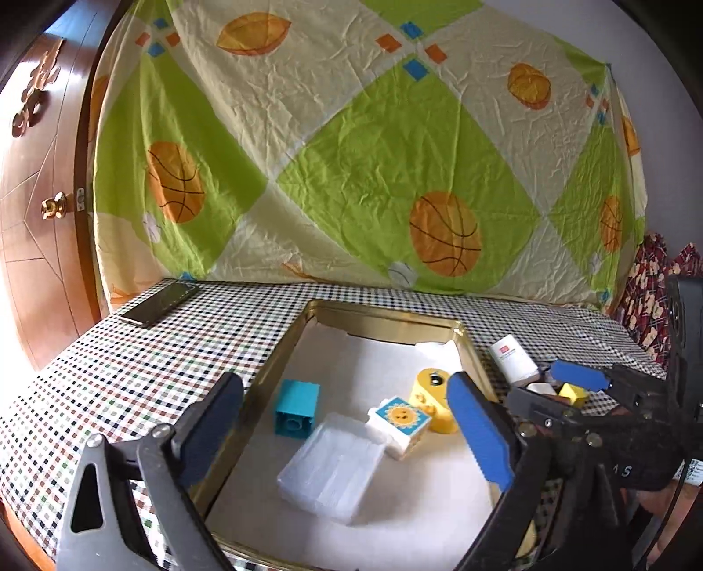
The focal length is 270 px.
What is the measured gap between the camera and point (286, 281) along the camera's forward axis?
0.508 meters

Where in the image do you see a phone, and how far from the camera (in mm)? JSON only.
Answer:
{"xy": [161, 303], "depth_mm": 377}

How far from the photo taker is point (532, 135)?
367mm

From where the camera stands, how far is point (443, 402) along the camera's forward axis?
0.668ft

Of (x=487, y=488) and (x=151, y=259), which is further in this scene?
(x=151, y=259)

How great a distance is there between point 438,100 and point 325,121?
0.203 m

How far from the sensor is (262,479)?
0.152 metres

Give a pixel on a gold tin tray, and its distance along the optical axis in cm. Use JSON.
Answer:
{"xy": [382, 310], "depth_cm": 33.8}

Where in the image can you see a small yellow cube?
[571,393]

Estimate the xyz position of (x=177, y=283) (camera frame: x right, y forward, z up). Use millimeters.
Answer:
(-329, 459, 34)

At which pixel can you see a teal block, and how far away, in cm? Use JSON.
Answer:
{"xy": [297, 406], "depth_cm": 18.9}

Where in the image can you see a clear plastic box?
(332,466)

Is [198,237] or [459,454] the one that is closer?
[459,454]

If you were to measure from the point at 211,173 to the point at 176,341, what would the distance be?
29.4 centimetres

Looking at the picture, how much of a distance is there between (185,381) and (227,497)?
152mm

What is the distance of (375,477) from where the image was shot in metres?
0.166

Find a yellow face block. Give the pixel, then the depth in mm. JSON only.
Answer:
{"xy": [433, 398], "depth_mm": 209}

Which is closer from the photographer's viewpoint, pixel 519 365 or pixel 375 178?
pixel 519 365

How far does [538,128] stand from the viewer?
1.178 ft

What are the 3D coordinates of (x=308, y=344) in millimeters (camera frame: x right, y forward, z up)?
(-41, 308, -51)

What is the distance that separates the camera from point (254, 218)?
1.467ft

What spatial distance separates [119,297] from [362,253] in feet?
1.784

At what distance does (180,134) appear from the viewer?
351mm
